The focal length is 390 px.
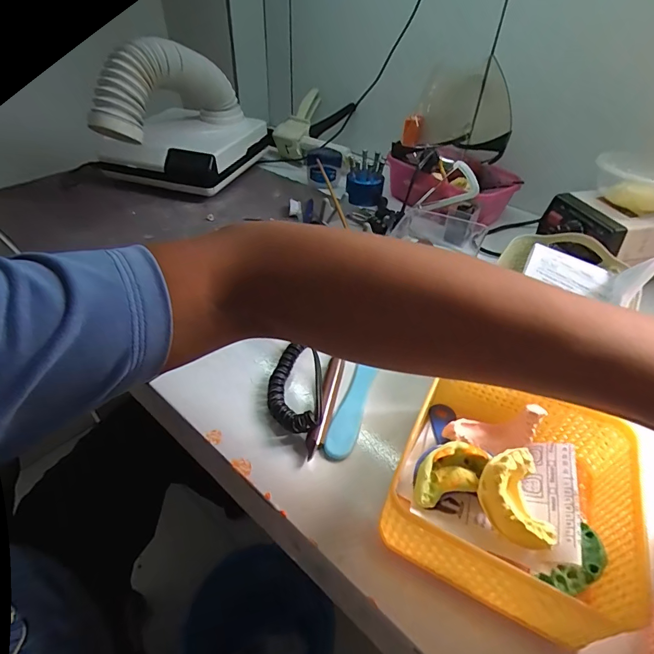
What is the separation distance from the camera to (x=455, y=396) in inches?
12.49

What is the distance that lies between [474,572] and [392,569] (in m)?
0.05

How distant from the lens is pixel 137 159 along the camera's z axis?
1.859ft

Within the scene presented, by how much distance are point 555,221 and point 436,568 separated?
0.43 m

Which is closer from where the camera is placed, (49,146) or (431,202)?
(431,202)

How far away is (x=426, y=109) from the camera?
60.4 cm

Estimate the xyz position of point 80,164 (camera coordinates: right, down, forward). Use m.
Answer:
(-0.397, -0.261, 0.631)

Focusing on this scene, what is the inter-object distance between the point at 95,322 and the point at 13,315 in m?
0.04

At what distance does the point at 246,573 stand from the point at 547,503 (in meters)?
0.64

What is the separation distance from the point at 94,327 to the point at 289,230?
0.11 m

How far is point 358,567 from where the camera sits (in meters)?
0.25

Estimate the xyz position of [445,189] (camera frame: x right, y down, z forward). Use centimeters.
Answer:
(16.6, -19.3, 55.0)

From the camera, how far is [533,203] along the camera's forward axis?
69.1cm

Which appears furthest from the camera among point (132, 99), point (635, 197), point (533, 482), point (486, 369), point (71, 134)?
point (71, 134)

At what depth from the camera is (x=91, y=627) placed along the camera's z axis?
43.8 centimetres

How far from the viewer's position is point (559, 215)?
0.48 metres

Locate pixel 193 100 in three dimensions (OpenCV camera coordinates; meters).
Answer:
(-0.202, -0.342, 0.594)

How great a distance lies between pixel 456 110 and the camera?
1.984 ft

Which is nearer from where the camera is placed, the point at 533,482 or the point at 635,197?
the point at 533,482

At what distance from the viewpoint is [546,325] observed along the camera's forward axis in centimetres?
15.8

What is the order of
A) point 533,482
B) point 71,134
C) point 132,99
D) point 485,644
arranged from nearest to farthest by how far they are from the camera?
point 485,644 < point 533,482 < point 132,99 < point 71,134

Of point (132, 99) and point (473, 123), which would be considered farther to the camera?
point (473, 123)

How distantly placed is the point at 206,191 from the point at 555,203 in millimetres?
472
